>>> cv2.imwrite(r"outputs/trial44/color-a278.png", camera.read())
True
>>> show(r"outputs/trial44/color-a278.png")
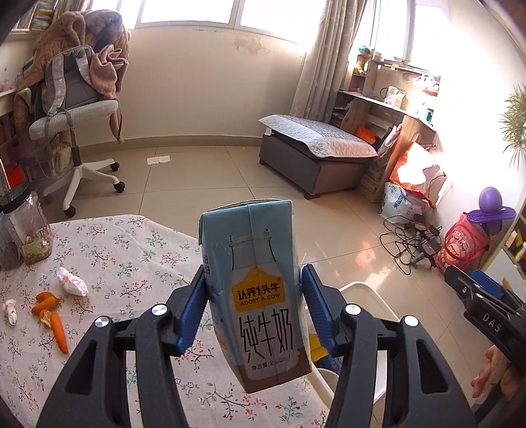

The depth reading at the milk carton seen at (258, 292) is 0.099m.
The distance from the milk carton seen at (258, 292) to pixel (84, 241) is 0.456m.
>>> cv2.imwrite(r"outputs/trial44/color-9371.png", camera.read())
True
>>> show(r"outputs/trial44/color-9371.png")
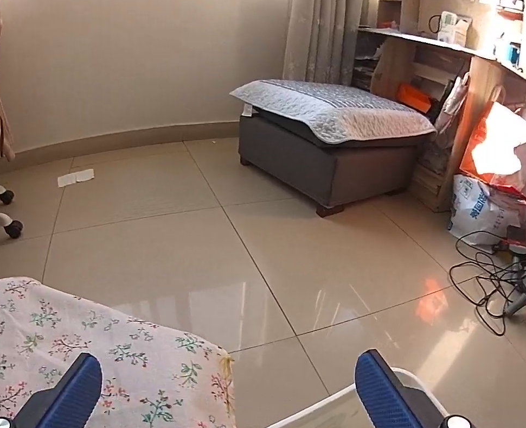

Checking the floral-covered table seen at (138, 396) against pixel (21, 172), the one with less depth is the floral-covered table seen at (138, 396).
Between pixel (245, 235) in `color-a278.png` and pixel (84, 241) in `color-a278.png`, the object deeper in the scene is pixel (84, 241) in `color-a278.png`.
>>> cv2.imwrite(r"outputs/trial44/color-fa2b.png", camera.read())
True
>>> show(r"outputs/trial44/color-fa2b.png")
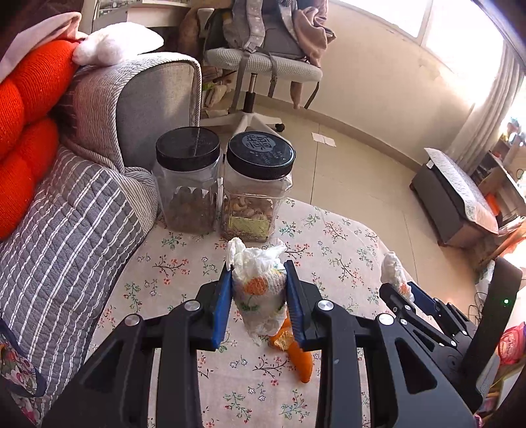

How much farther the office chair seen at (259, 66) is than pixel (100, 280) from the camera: 0.345m.
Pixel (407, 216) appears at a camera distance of 0.950m.
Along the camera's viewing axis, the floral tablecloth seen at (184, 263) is 0.299m out.
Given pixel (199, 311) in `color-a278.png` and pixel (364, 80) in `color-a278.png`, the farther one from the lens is pixel (364, 80) in `color-a278.png`.
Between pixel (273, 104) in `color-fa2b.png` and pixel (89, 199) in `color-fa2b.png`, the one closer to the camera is pixel (89, 199) in `color-fa2b.png`.
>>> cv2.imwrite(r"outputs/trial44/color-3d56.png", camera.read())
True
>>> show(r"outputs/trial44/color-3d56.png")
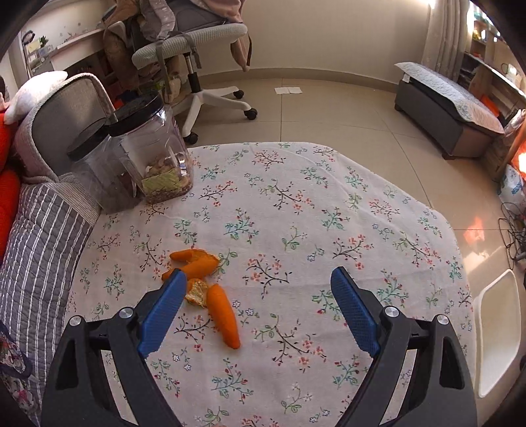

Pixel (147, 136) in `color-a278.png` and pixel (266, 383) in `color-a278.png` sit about 1.812m from each other.
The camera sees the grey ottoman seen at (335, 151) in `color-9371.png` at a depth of 1.029m.
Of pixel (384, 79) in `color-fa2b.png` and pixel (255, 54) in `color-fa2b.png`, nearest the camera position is pixel (255, 54) in `color-fa2b.png`.
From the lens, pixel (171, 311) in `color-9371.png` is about 0.720m away.
